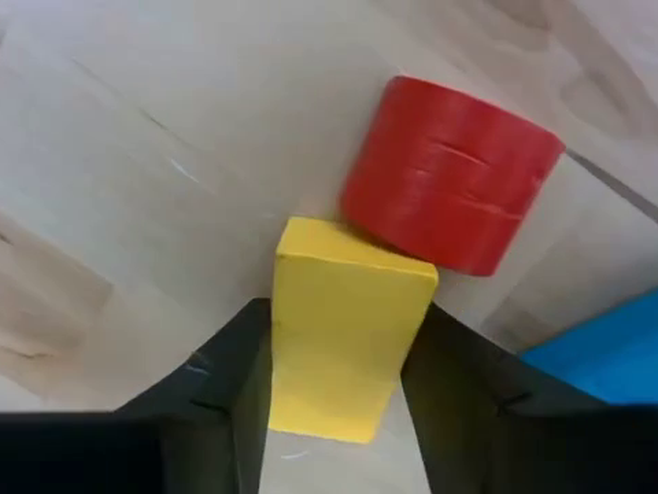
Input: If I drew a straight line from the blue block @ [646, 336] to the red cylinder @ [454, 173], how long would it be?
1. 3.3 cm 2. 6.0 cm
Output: 2
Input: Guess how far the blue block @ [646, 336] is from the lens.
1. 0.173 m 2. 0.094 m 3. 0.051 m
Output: 2
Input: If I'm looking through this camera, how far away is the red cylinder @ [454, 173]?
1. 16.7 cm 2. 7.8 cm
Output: 2
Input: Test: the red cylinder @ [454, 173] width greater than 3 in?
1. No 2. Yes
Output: 1
